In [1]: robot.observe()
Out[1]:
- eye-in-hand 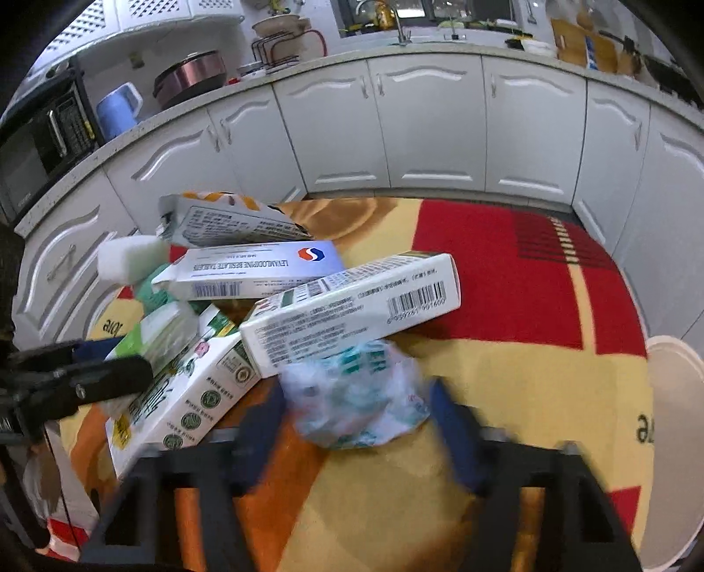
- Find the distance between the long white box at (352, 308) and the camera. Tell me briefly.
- Approximately 0.117 meters.
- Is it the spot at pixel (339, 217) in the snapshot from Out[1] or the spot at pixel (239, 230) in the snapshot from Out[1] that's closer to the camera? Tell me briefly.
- The spot at pixel (239, 230) in the snapshot from Out[1] is nearer the lens.
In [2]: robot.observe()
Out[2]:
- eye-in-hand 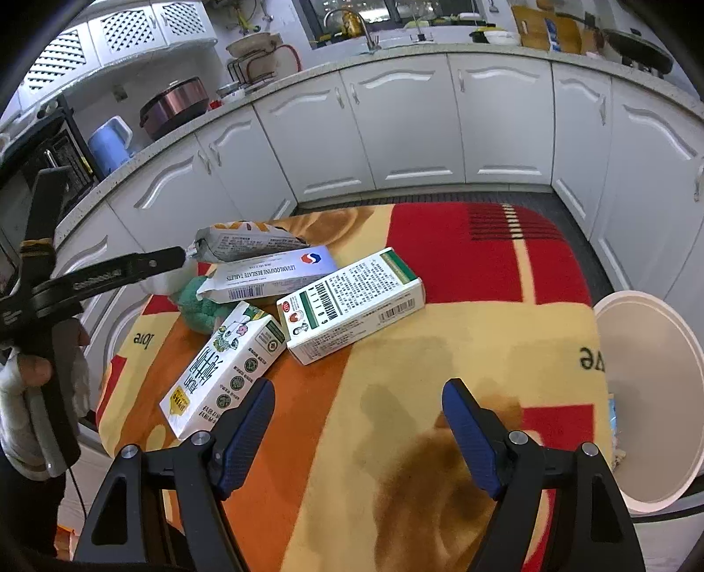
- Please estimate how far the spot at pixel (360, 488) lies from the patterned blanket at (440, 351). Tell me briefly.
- Around 0.104 meters.
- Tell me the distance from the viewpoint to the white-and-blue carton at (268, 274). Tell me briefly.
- Roughly 0.222 meters from the viewpoint.
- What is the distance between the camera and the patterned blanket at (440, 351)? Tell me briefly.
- Roughly 0.179 meters.
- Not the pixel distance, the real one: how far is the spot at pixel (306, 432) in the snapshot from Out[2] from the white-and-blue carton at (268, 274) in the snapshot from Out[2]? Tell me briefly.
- Close to 0.131 meters.
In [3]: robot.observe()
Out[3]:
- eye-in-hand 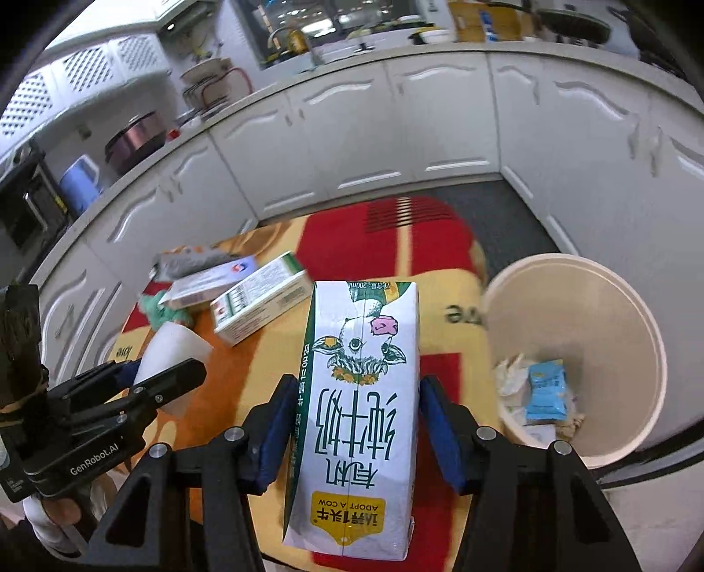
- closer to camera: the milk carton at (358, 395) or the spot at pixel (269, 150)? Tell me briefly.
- The milk carton at (358, 395) is closest.
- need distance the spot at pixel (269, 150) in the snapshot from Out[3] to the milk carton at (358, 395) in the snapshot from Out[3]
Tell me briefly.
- approx 1.412 meters
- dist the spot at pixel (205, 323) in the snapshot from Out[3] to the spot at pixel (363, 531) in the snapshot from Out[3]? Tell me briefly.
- I get 0.297 meters.
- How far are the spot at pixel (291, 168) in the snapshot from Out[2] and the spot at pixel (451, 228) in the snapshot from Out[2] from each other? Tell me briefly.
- Just about 1.294 meters.
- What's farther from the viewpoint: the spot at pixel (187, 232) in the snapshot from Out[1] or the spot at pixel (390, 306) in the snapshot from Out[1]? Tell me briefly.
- I think the spot at pixel (187, 232) in the snapshot from Out[1].
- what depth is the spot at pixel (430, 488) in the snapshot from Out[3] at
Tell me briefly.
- That's 0.135 meters.
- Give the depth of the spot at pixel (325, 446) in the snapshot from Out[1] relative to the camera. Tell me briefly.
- The depth is 0.110 meters.
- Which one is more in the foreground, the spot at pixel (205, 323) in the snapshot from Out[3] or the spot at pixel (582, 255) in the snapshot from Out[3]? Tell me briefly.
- Should be the spot at pixel (205, 323) in the snapshot from Out[3].
